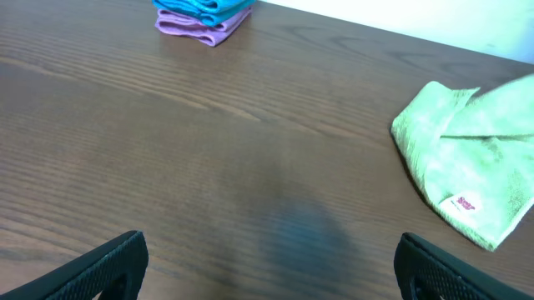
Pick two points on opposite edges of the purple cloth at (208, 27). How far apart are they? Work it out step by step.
True span ≈ 12.6 cm
Opposite edges: (158, 29), (238, 26)
Span in pixels = √((238 − 158)² + (29 − 26)²) = 80 px
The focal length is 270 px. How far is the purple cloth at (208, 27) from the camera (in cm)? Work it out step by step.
Depth = focal length × true span / span in pixels = 270 × 12.6 / 80 = 42.5 cm
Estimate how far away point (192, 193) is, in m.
0.245
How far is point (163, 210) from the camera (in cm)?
23.0
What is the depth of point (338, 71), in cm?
42.2
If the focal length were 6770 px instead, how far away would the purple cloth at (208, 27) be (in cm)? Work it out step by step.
Depth = focal length × true span / span in pixels = 6770 × 12.6 / 80 = 1066.3 cm
